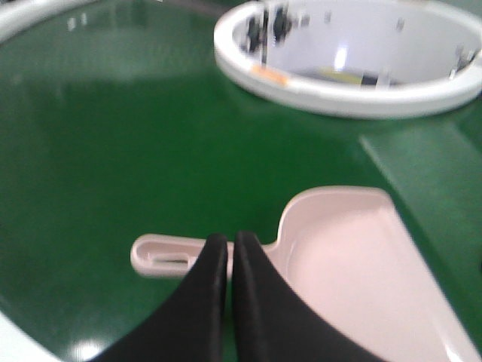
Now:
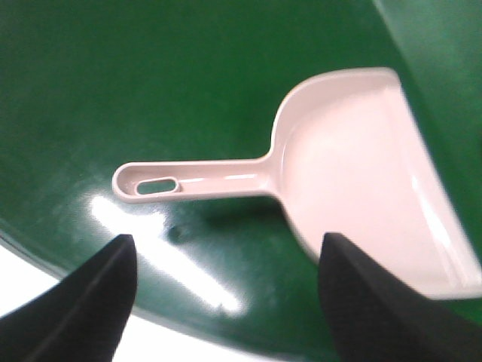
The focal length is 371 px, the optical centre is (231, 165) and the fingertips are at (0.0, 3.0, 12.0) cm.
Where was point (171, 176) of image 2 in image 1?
[185, 252]
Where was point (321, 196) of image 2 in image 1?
[328, 298]
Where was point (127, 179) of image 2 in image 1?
[146, 251]
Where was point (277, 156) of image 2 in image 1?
[284, 251]
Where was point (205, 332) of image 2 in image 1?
out of view
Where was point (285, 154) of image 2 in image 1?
[292, 256]
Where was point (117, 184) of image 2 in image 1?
[137, 252]
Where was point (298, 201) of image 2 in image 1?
[306, 297]
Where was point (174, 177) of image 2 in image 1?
[187, 254]
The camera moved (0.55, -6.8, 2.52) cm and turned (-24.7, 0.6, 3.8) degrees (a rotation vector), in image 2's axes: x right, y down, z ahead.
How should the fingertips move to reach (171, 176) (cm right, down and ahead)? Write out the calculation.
Match in image 1: (185, 252)
Lens distortion: small
With the camera's turn undone = (185, 252) rotated by (24.7, -0.6, -3.8) degrees = (182, 93)
Parallax in y = 93 - 176 = -83 px
Pixels from centre = 93 - 165 = -72 px
Depth = (focal length * move down - pixels from centre * move ahead) / parallax = (371 * (-6.8) - (-72) * 2.52) / (-83) = (-2522.8 - (-181.44)) / (-83) = -2341.36 / (-83) = 28.2 cm
Right of the camera = (x - centre x) * depth / focal length = (171 - 231) * 28.2 / 371 = -4.6 cm
Down from the camera = (y - centre y) * depth / focal length = (176 - 165) * 28.2 / 371 = 0.8 cm
From the fingertips = (right, down, depth) - fingertips = (-4.6, 0.8, 28.2) - (0.0, 3.0, 12.0) = (-4.6, -2.2, 16.2) cm
Is that point where the fingertips would close? no
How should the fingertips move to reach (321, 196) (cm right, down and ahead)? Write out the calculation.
Match in image 1: (328, 298)
Lens distortion: small
With the camera's turn undone = (328, 298) rotated by (24.7, -0.6, -3.8) degrees = (322, 127)
Parallax in y = 127 - 196 = -69 px
Pixels from centre = 127 - 165 = -38 px
Depth = (focal length * move down - pixels from centre * move ahead) / parallax = (371 * (-6.8) - (-38) * 2.52) / (-69) = (-2522.8 - (-95.76)) / (-69) = -2427.04 / (-69) = 35.2 cm
Right of the camera = (x - centre x) * depth / focal length = (321 - 231) * 35.2 / 371 = 8.5 cm
Down from the camera = (y - centre y) * depth / focal length = (196 - 165) * 35.2 / 371 = 2.9 cm
From the fingertips = (right, down, depth) - fingertips = (8.5, 2.9, 35.2) - (0.0, 3.0, 12.0) = (8.5, -0.1, 23.2) cm
Is that point where the fingertips would close? no
